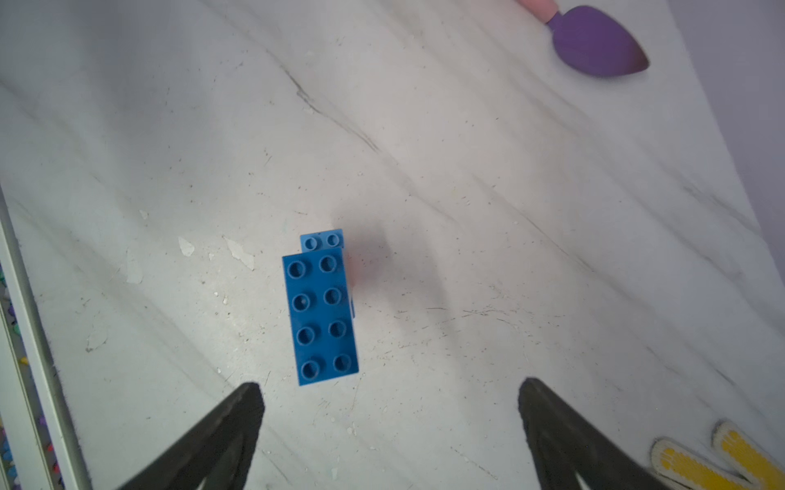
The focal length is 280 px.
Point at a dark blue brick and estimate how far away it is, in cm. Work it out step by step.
Position in the image: (320, 316)
Edge pixels: (290, 319), (351, 311)
Size in pixels = sqrt((351 - 290)^2 + (319 - 311)^2) = 62 px
Actual size ≈ 3.2 cm
Distance from the camera = focal length * actual size / size in pixels = 280 * 3.2 / 62 = 14.5 cm
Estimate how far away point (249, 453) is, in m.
0.089
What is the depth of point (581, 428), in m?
0.070
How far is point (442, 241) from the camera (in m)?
0.275
